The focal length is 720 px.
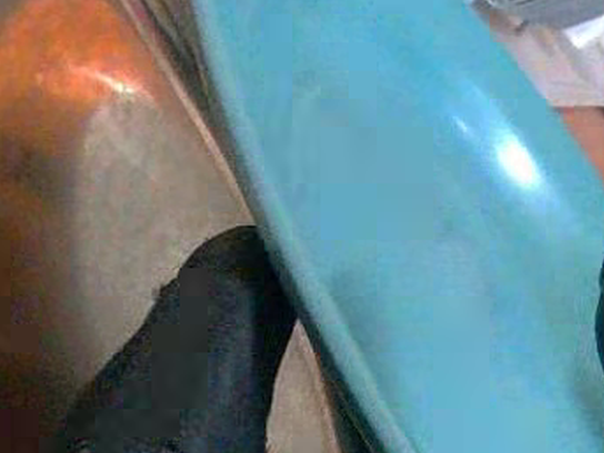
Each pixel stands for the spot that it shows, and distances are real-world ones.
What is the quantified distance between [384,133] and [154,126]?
0.067 m

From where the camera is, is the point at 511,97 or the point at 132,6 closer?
the point at 132,6

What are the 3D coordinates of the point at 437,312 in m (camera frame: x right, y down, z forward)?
(0.033, 0.021, 0.173)

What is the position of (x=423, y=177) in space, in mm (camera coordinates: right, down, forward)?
(36, -14, 206)

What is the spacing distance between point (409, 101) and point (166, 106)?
0.085m

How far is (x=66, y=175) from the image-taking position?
0.179m

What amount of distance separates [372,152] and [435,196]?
2.8 cm

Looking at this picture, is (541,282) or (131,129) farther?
(541,282)

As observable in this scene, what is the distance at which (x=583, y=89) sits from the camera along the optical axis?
21.57 inches

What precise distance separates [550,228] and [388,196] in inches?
3.35

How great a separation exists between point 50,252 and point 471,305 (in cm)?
10.7

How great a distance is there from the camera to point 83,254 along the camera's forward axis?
0.583 feet

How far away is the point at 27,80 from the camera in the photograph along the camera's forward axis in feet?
0.594

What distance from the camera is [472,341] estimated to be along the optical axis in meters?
0.176

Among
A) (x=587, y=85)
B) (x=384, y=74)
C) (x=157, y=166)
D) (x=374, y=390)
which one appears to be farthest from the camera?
(x=587, y=85)

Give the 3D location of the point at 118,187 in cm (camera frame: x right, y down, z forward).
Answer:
(-4.2, -0.9, 17.1)

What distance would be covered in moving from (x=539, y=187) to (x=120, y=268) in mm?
147

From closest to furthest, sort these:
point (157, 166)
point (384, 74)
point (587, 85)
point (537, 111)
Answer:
point (157, 166) < point (384, 74) < point (537, 111) < point (587, 85)

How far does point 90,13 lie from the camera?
169mm

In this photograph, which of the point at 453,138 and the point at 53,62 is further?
the point at 453,138

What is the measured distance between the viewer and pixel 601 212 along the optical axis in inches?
9.64

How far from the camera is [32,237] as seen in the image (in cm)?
18.6

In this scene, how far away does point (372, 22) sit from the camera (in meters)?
0.205
